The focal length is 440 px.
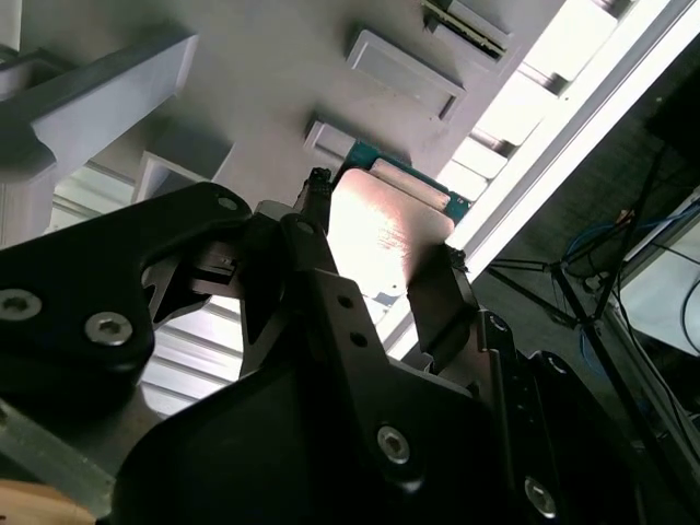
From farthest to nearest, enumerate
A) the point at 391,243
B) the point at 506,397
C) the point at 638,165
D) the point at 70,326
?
the point at 638,165, the point at 391,243, the point at 506,397, the point at 70,326

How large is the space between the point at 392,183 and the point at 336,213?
0.020 metres

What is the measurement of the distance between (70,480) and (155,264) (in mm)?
39

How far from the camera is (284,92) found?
0.220 m

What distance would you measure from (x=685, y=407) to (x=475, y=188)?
191.6cm

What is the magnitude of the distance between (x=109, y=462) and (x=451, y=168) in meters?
0.227

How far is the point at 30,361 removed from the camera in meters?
0.056

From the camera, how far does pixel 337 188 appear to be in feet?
0.444

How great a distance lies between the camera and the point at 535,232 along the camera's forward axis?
125.2cm

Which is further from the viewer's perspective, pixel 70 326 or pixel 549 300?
pixel 549 300

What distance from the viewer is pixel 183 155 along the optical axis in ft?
0.693

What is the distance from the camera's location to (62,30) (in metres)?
0.207

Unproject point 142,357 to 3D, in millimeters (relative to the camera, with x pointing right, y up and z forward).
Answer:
(-30, -14, 63)

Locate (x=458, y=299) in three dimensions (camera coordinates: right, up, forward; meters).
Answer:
(0.033, -0.012, 0.129)

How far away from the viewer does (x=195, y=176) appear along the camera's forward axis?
20.7 centimetres

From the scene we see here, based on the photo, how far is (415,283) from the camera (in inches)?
6.11

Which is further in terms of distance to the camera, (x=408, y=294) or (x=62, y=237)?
(x=408, y=294)
